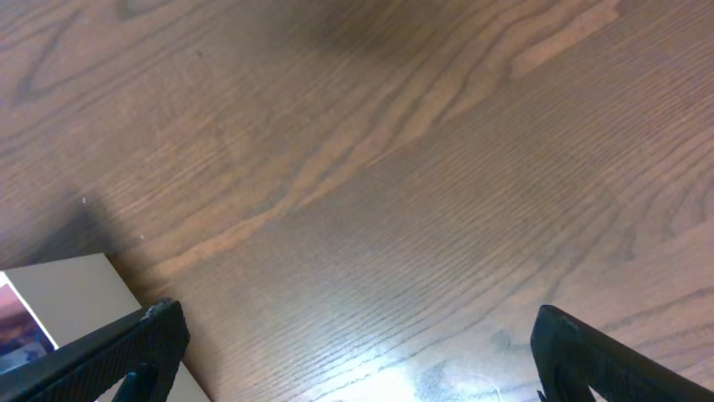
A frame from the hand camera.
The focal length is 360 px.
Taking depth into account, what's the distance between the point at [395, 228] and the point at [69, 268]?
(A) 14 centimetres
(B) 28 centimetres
B
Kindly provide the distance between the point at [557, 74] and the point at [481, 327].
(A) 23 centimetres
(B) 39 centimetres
A
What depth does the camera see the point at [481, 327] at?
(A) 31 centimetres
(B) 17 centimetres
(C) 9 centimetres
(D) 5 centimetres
A
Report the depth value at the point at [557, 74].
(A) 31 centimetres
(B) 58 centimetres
A
